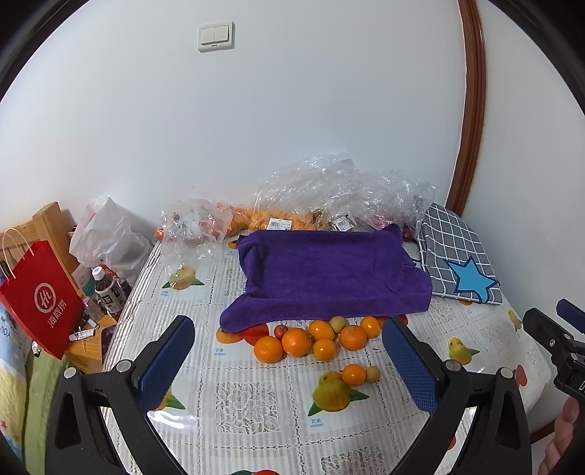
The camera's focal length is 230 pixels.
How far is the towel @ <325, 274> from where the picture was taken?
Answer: It's roughly 44.7cm from the lens.
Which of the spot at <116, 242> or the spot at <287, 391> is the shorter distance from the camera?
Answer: The spot at <287, 391>, it seems.
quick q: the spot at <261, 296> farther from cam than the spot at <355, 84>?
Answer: no
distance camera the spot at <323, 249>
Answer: 51.4cm.
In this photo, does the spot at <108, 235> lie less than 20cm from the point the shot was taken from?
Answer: no
